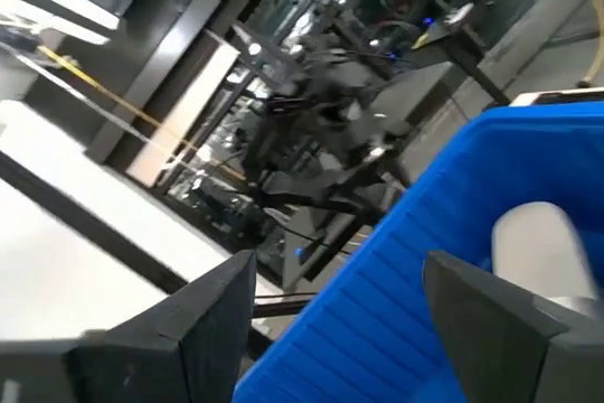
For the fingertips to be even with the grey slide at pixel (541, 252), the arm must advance 23.2 centimeters.
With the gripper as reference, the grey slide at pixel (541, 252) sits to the right.
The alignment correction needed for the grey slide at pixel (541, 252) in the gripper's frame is 22.8 centimeters to the right and 12.3 centimeters down.
